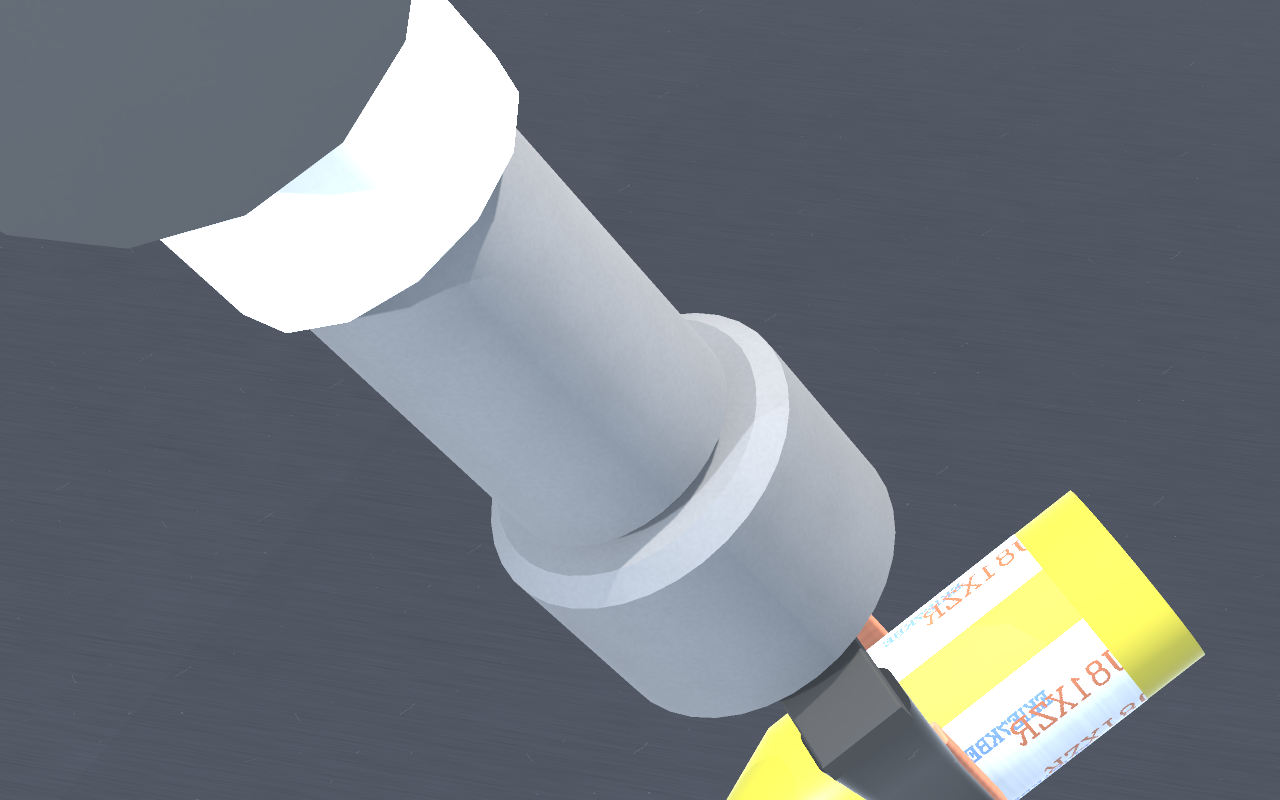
distance camera the spot at pixel (205, 273)
Around 33 centimeters.
How far away does the spot at pixel (735, 594) sit from the point where this was shot?
38 centimeters, roughly.
does the spot at pixel (40, 9) exceed 10 centimeters in distance from the camera
yes
Depth reading at the spot at pixel (592, 200)?
The depth is 205 centimeters.
How far is the spot at pixel (592, 200) located from the spot at pixel (40, 9)?
About 179 centimeters, straight-line.
Would you say the spot at pixel (548, 222) or the spot at pixel (414, 471) is farther from the camera?
The more distant is the spot at pixel (414, 471).
